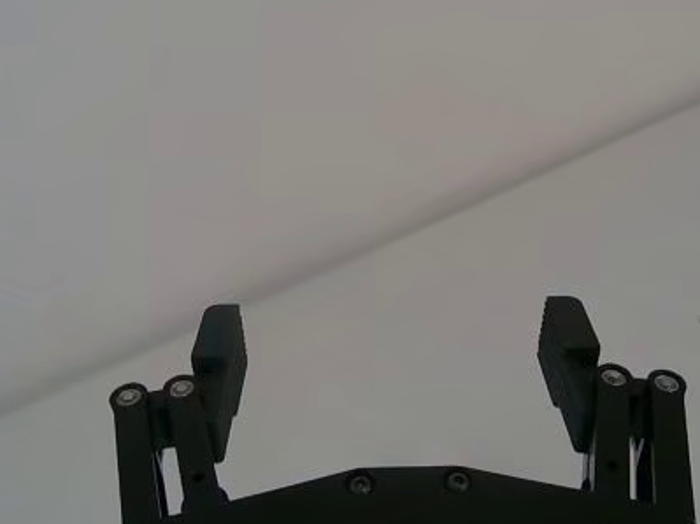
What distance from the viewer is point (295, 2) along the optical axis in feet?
1.15

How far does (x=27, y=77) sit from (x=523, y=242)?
0.28 m

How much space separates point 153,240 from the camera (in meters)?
0.39

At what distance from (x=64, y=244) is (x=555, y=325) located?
28.6cm

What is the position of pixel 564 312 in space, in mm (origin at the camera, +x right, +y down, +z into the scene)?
(51, 12, 162)

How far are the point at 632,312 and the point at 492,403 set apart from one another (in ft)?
0.29

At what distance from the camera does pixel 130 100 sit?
1.111ft

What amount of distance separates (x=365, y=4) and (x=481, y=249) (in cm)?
15.4

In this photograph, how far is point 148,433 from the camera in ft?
0.46

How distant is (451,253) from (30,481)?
252 mm

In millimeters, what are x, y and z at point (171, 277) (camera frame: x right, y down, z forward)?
(-104, 9, 405)

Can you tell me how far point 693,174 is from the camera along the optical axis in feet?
1.44

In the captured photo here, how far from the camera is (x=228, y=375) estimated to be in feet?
0.50

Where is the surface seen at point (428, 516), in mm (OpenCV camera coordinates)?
(12, 39, 106)

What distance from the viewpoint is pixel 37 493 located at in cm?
33.4

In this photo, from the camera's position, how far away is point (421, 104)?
1.369ft

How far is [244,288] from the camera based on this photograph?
0.43 meters

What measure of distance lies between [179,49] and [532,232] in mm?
223
